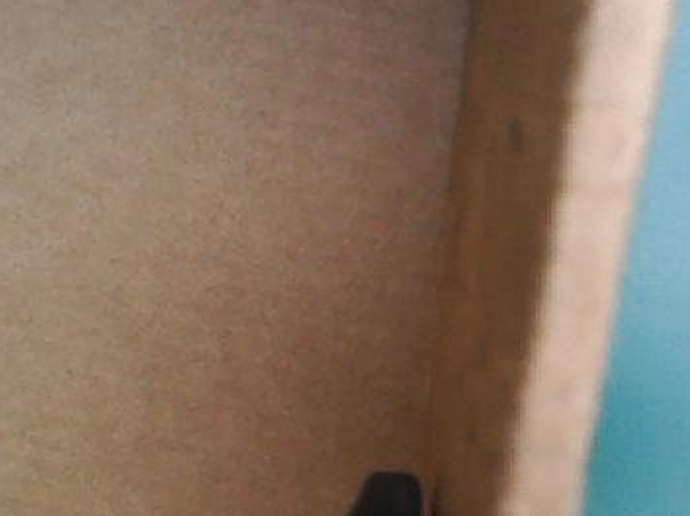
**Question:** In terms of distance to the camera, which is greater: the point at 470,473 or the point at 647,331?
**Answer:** The point at 647,331.

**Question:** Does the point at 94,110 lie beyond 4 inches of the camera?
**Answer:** Yes.

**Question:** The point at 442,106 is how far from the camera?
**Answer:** 6.5 inches.

